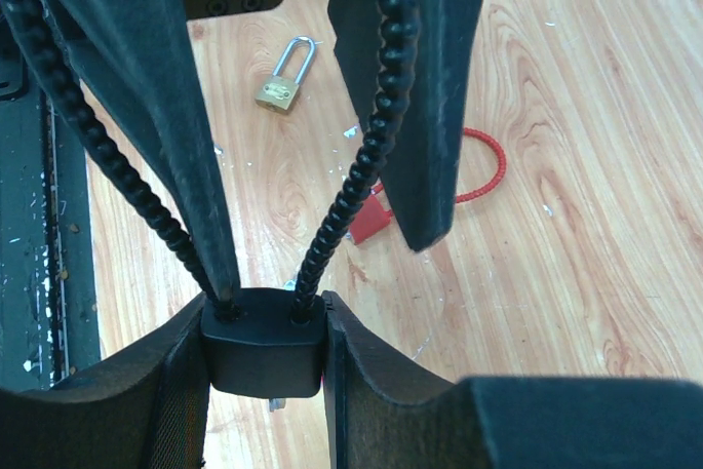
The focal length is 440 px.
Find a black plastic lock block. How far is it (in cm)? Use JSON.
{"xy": [264, 349], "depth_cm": 11.4}
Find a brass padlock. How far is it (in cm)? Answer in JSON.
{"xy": [278, 91], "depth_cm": 36.5}
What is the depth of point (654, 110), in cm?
33.7
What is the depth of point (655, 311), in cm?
30.1
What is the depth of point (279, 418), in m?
0.310
